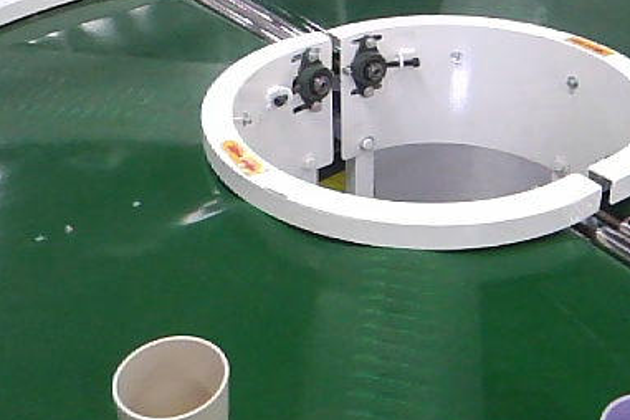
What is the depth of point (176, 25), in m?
1.436
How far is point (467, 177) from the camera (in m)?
2.481
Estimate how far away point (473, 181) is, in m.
2.454
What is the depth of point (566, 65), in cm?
128.0
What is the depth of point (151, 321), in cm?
77.0
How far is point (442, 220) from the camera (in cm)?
84.6
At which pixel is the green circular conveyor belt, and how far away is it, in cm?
(15, 214), 93.3 cm
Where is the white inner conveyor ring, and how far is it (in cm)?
(399, 131), 142.7 cm
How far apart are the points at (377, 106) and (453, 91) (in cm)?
13.3
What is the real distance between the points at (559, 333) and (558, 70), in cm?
61.8
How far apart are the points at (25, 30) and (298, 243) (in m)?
0.839
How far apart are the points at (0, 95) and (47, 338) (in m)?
0.567
